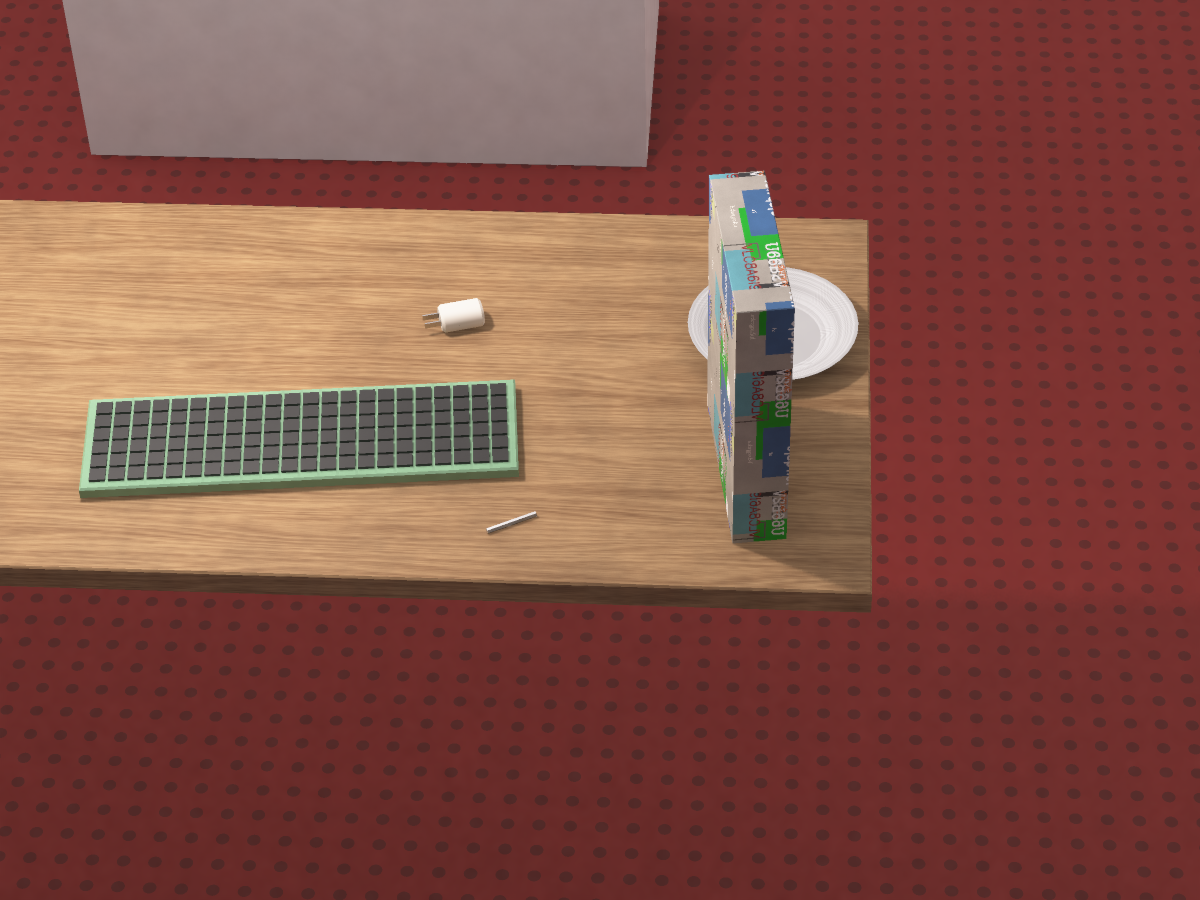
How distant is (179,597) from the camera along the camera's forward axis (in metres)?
3.787

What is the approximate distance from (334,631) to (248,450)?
36.14 inches

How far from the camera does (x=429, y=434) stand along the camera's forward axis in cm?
286.2

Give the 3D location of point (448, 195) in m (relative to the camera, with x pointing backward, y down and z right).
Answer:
(-4.365, -0.388, -0.231)

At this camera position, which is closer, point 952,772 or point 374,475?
point 374,475

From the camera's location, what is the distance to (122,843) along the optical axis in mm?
3500

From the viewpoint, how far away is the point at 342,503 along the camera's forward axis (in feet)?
9.252

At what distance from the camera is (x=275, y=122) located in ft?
14.370

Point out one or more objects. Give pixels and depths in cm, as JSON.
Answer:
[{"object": "charger", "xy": [457, 315], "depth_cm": 297.9}]

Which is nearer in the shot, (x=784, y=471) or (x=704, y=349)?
(x=784, y=471)

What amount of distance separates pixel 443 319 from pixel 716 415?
0.334m

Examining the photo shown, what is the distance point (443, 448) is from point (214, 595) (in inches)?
40.30

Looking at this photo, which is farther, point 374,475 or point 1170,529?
point 1170,529

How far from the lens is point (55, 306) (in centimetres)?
303.6

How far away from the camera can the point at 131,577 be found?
276.9cm

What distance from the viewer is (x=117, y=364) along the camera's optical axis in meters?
2.970

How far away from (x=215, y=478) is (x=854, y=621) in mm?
1166

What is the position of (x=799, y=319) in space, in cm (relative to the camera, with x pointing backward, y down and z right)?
(-299.1, -13.6, 20.8)
